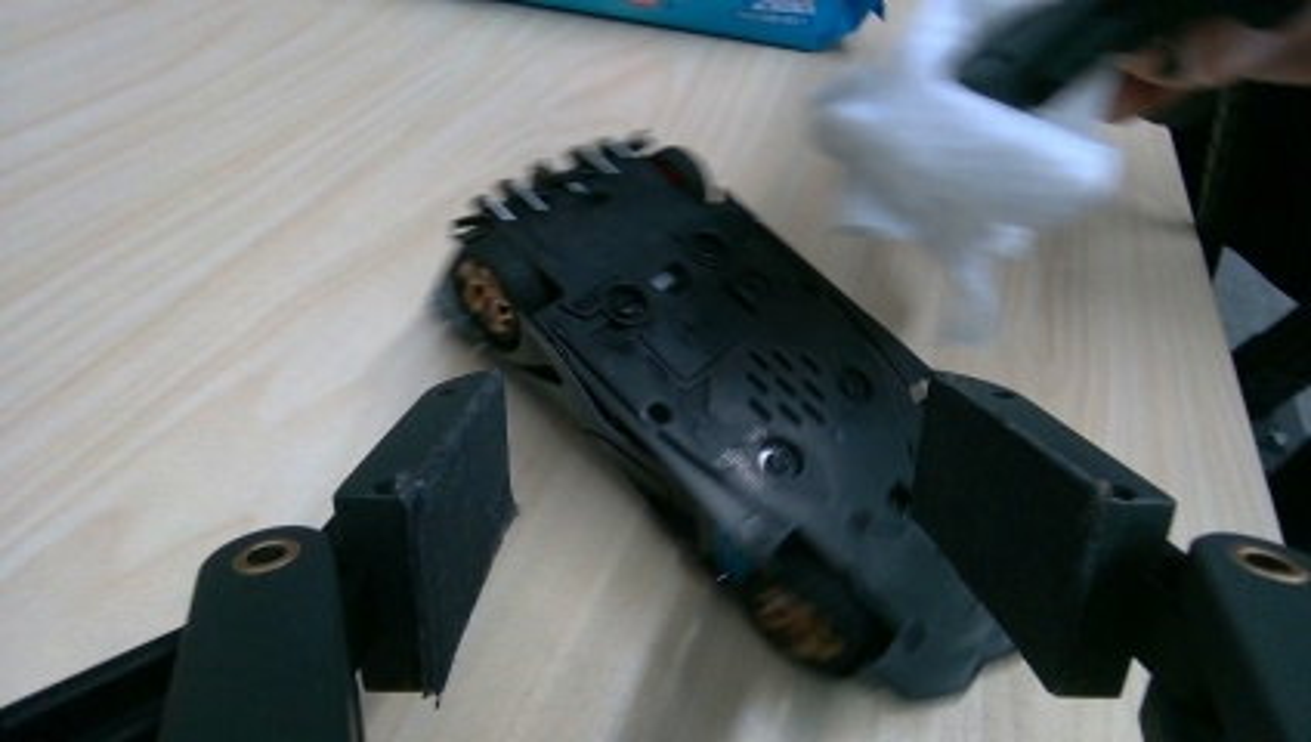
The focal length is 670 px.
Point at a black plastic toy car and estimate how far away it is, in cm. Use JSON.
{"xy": [731, 378], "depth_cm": 12.2}
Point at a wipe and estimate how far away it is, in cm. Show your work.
Position in the image: (972, 171)
Opposite edges: (895, 50), (1049, 228)
Size in pixels = sqrt((1049 - 895)^2 + (228 - 50)^2) = 235 px
True size: about 4.2 cm
Distance = focal length * true size / size in pixels = 670 * 4.2 / 235 = 12.0 cm
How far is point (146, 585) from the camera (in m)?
0.123
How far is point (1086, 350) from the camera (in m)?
0.220
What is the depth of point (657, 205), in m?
0.150
